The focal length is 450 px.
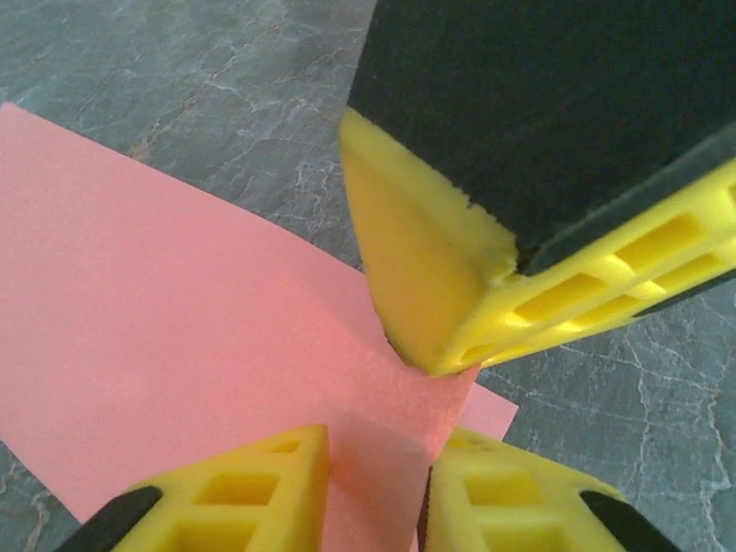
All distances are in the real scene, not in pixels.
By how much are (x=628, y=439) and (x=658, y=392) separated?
1.9 cm

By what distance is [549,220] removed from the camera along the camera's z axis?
39 millimetres

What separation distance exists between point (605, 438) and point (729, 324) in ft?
0.194

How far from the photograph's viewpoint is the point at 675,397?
0.436 ft

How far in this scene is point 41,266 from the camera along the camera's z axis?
17.8 cm

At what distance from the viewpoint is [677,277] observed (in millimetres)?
57

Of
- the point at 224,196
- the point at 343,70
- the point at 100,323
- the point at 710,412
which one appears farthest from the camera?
the point at 343,70

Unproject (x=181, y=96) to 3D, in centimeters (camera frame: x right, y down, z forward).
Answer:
(-9.9, -9.9, 24.5)

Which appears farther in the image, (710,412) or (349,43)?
(349,43)

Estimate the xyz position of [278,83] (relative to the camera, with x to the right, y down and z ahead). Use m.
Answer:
(-0.045, -0.104, 0.242)

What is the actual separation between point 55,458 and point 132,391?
3.0cm

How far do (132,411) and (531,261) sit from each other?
0.455 ft

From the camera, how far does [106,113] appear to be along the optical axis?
0.243 metres

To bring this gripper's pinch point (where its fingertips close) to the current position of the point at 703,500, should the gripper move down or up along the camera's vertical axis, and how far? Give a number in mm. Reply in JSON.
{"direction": "down", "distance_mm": 24}

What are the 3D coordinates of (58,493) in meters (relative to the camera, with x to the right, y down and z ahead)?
(-0.091, 0.065, 0.134)

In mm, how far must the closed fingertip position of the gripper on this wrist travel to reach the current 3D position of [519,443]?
59

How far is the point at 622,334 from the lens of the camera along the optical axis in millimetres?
145

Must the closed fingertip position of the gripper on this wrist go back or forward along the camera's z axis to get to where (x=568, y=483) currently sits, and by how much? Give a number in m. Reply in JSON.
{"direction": "back", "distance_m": 0.029}

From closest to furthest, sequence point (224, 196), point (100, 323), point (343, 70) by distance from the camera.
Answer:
1. point (100, 323)
2. point (224, 196)
3. point (343, 70)

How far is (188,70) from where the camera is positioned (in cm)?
25.8

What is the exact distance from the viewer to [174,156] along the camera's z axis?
0.216 m

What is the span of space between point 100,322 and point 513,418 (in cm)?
14.2

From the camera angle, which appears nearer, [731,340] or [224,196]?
[731,340]

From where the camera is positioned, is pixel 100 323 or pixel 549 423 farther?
pixel 100 323

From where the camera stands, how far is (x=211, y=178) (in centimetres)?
20.5

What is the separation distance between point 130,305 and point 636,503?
0.556ft

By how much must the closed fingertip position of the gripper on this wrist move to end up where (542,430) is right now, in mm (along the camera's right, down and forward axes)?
(51, 10, 38)
